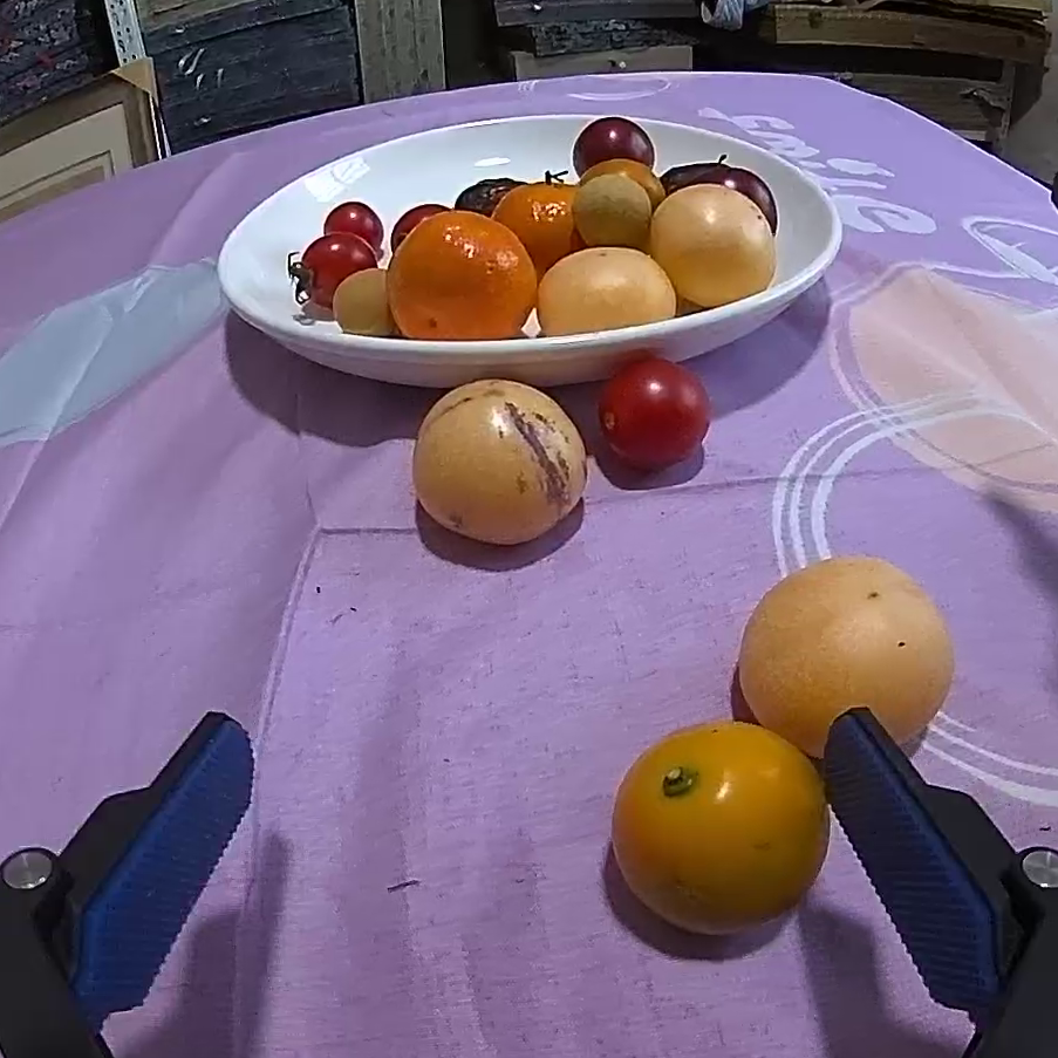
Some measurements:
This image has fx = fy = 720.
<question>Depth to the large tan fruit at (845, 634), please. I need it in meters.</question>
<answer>About 0.126 meters.</answer>
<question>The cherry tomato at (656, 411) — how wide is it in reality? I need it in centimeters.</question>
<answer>Close to 3.1 centimeters.</answer>
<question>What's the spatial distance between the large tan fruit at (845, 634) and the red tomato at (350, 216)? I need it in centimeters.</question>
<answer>I'd say 26.3 centimeters.</answer>
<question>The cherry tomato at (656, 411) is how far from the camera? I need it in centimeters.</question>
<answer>I'd say 19.0 centimeters.</answer>
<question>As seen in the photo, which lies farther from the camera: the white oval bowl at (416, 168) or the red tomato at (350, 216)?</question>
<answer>The white oval bowl, I'd say.</answer>
